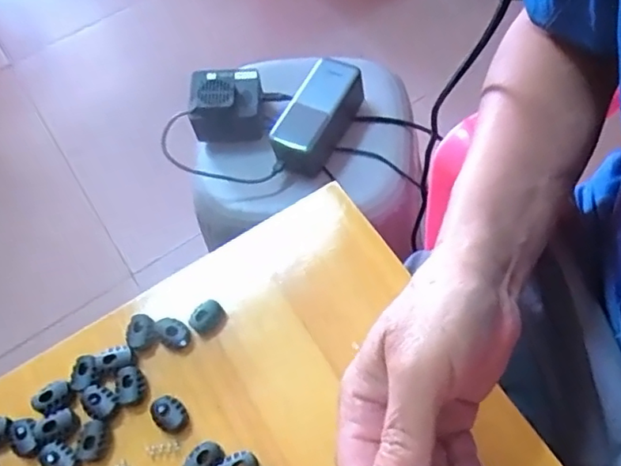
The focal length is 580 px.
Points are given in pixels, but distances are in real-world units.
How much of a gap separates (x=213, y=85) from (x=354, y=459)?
50.8 centimetres

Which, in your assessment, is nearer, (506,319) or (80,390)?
(506,319)

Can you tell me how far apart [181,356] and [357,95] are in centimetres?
40.5

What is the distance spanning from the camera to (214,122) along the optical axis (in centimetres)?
67.7

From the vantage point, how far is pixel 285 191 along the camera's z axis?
2.164 feet

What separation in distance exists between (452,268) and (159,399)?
0.641 ft

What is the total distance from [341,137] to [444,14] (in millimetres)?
628

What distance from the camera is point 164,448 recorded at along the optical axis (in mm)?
344

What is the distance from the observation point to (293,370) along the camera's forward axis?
368 mm

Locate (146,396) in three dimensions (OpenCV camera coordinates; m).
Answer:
(-0.095, 0.098, 0.361)

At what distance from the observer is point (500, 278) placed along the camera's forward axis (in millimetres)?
272

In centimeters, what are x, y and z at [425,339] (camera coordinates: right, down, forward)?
(4.9, 4.5, 24.0)

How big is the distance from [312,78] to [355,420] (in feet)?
1.590

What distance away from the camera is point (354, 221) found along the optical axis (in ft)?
1.302

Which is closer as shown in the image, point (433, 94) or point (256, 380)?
point (256, 380)

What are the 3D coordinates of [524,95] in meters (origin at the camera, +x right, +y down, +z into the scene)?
(0.131, -0.084, 0.342)

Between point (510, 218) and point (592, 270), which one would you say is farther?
point (592, 270)

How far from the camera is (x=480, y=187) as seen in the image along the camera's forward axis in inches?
11.67

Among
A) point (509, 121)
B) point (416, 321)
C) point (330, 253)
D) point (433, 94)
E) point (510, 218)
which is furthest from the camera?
point (433, 94)

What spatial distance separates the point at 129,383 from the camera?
359mm

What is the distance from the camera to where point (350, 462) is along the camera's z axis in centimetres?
25.5

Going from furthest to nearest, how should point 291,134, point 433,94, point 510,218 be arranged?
point 433,94
point 291,134
point 510,218

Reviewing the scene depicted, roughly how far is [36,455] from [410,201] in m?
0.425
